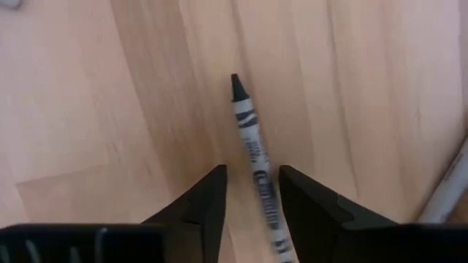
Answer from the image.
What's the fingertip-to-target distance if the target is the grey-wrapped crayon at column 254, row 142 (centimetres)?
Something like 1.5 centimetres.
